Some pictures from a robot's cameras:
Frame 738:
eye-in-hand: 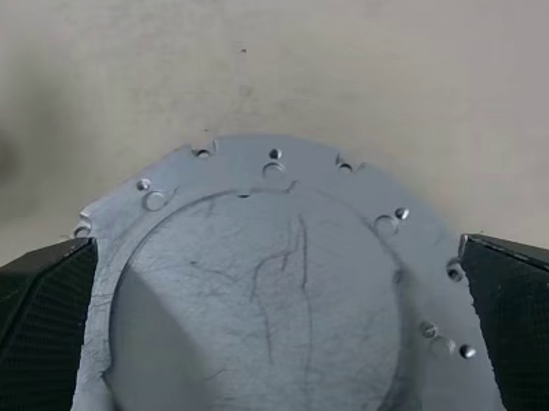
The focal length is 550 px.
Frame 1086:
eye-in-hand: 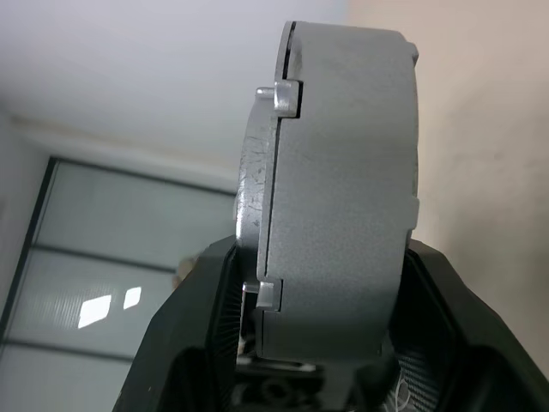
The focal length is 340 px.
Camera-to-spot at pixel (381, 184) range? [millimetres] Close to 70 millimeters.
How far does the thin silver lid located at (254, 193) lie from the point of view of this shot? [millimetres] It's 81 millimeters away.
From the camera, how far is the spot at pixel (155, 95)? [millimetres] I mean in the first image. The camera is 205 millimeters from the spot at pixel (155, 95).
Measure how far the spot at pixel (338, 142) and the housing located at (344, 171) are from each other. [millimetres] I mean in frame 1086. About 6 millimeters.
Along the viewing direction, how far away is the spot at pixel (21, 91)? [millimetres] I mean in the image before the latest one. 210 millimeters, roughly.
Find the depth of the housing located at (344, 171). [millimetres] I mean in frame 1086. Maybe 70 millimeters.
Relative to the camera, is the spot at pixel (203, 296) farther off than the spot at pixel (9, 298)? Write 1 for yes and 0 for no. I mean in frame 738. 1
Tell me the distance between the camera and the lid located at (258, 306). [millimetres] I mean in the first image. Its depth is about 106 millimeters.
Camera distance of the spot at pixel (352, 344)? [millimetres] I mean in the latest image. The spot at pixel (352, 344) sits about 76 millimeters away.
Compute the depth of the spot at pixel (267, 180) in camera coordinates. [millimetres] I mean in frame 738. The depth is 120 millimeters.
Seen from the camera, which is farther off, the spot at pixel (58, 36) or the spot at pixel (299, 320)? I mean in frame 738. That's the spot at pixel (58, 36).
